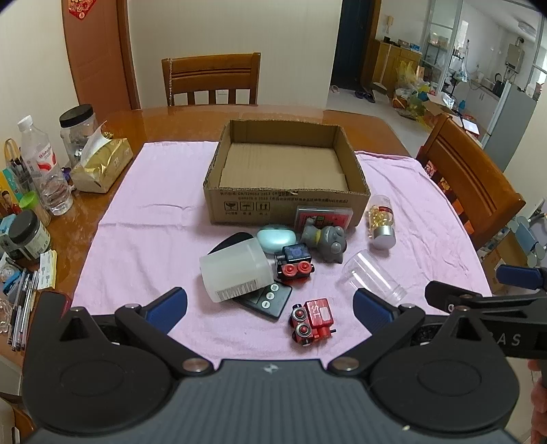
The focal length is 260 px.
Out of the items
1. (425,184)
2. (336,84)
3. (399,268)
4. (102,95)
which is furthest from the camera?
(336,84)

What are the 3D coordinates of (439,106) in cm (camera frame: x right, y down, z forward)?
(217.7, -159.4, 245.9)

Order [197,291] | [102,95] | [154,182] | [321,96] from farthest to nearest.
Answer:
[321,96] → [102,95] → [154,182] → [197,291]

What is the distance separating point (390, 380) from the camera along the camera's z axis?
0.049 m

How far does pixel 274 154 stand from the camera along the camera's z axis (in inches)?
20.87

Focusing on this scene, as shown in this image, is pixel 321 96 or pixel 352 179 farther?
pixel 321 96

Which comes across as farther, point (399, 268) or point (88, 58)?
point (88, 58)

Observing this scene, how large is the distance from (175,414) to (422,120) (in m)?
3.666

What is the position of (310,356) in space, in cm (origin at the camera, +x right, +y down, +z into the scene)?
(4.9, 15.5, 28.3)

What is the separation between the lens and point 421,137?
2.443 metres

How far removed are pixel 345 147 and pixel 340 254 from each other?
0.240 metres

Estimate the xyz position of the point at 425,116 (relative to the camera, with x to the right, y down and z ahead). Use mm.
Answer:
(2037, -1495, 2660)

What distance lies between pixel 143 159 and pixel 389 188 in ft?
1.813

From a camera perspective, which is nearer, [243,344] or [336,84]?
[243,344]

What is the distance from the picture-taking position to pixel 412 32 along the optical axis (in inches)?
101.01

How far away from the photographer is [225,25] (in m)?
1.531

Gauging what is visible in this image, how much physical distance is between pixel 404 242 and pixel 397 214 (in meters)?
0.071

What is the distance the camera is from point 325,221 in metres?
0.386

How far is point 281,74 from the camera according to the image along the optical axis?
74.95 inches

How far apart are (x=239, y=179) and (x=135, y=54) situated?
7.132 feet

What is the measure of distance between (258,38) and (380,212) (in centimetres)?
199.0

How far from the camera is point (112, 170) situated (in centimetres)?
44.8

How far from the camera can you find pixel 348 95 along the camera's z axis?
3.052 m
